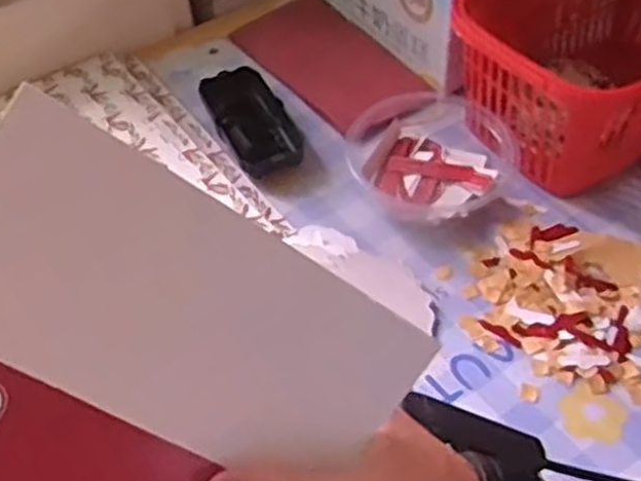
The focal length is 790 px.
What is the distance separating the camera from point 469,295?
0.521 meters

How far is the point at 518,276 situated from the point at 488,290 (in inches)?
0.87

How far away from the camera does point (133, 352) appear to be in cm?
28.1

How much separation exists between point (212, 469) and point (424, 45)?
436 mm

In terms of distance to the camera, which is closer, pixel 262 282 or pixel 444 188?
pixel 262 282

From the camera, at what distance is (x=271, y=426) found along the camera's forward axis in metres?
0.293

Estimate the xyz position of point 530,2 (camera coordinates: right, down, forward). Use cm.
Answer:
(16.5, -18.7, 62.2)

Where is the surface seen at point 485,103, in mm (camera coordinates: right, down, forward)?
(118, -99, 569)

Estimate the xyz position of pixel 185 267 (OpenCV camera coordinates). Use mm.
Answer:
(-48, 10, 278)

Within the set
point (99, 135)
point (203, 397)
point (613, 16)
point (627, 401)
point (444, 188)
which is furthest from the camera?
point (613, 16)

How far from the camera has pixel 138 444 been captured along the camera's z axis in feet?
0.940

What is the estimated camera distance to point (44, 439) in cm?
27.5

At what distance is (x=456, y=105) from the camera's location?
24.28 inches

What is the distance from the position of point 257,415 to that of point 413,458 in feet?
0.198

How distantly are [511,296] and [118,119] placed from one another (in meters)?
0.328

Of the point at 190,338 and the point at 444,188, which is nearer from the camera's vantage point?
the point at 190,338

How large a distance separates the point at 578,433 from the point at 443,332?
3.77 inches

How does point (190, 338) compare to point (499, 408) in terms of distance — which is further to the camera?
point (499, 408)

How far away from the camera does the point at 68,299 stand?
270mm

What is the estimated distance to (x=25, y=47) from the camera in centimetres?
62.3

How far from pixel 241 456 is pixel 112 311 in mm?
73

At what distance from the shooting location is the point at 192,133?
0.618 meters

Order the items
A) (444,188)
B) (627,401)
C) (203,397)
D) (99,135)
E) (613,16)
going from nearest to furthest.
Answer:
(99,135), (203,397), (627,401), (444,188), (613,16)
